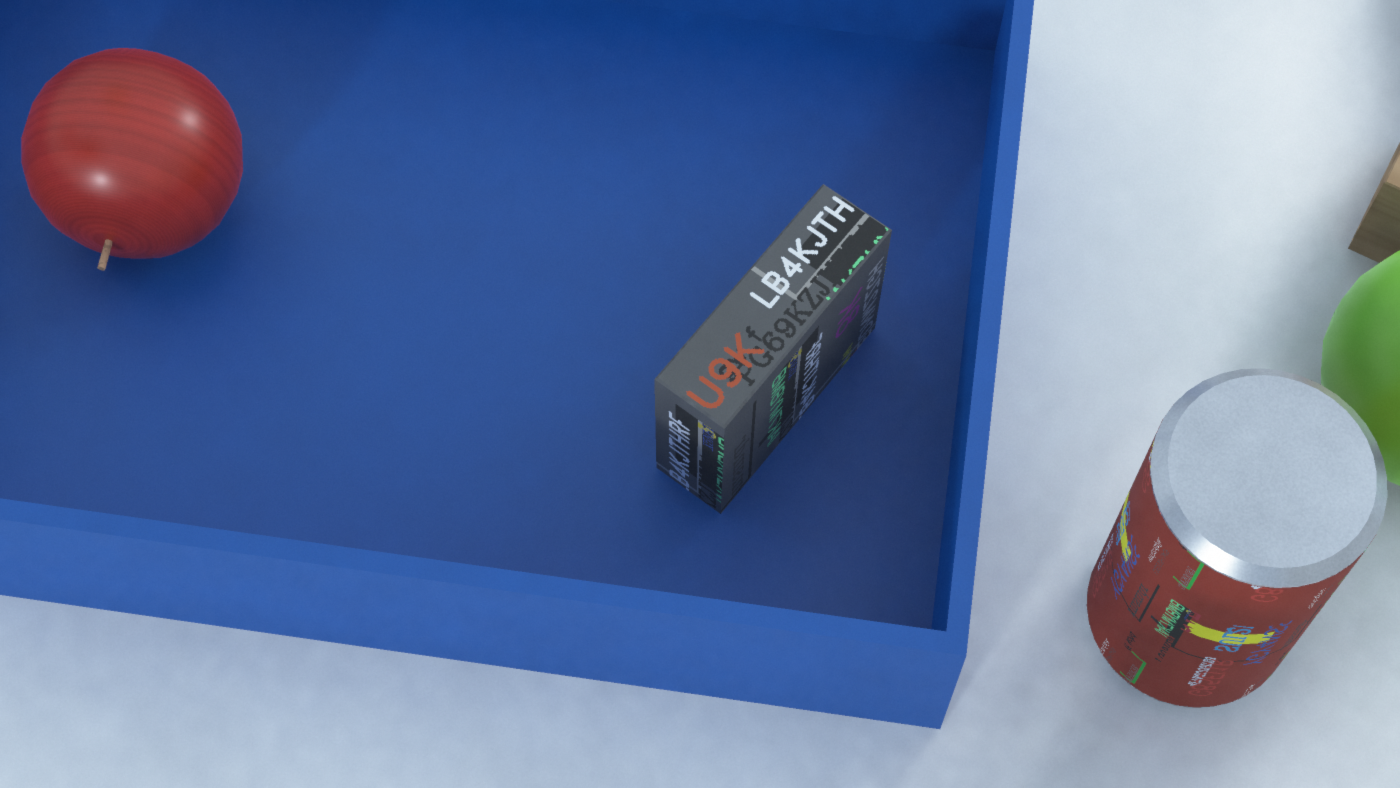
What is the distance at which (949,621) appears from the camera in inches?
26.98

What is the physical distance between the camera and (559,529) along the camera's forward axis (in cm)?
77.3

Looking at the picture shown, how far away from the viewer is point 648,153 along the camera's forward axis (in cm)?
83.2

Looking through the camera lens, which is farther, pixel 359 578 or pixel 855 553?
pixel 855 553

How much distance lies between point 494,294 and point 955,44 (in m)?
0.192

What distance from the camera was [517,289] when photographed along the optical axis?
809 mm

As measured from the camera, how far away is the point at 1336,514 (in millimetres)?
649

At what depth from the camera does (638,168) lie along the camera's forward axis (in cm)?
82.9

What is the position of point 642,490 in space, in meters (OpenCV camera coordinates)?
(-0.019, 0.032, 0.779)

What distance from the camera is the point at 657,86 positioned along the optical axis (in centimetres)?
84.3

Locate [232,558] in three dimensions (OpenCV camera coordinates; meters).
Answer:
(-0.138, 0.049, 0.697)

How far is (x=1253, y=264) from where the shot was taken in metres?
0.819

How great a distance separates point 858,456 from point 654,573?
0.260ft

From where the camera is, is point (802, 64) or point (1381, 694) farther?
point (802, 64)

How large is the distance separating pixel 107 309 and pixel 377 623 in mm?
159

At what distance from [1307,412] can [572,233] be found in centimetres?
27.3

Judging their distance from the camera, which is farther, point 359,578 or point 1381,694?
point 1381,694
